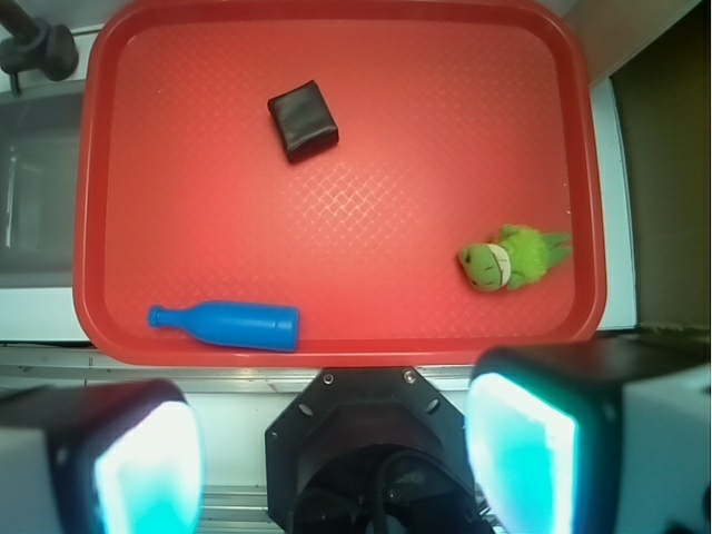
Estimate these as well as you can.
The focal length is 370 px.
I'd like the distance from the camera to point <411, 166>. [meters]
0.293 m
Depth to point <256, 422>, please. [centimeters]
28.2 cm
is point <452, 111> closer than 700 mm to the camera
yes
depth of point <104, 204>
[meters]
0.284 m
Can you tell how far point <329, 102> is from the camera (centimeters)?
29.5 cm
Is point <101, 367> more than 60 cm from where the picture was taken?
no
